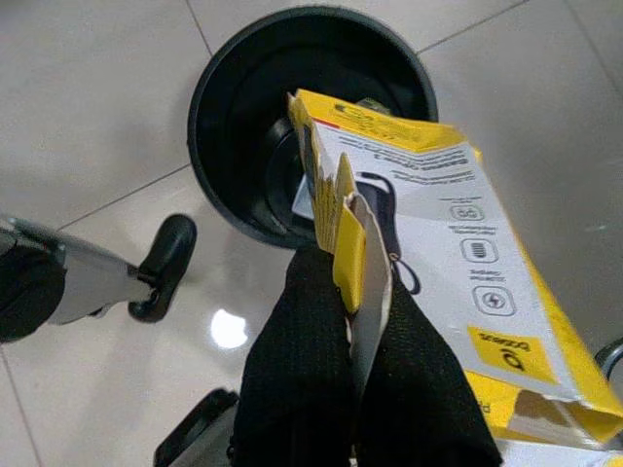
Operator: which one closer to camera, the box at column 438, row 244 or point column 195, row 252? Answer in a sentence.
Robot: Of point column 195, row 252 and the box at column 438, row 244, the one nearer the lens is the box at column 438, row 244.
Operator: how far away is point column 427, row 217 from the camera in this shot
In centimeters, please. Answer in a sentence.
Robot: From the lens, point column 427, row 217 is about 13.9 centimeters away.
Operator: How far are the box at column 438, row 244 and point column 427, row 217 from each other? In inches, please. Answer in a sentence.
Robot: A string stretched from the box at column 438, row 244 to point column 427, row 217 would measure 0.5 inches.
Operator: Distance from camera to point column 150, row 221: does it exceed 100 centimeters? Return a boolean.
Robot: false
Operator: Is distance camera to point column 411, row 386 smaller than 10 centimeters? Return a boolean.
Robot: true
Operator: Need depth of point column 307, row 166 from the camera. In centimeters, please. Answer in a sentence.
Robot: Point column 307, row 166 lies at roughly 15.2 centimeters from the camera.
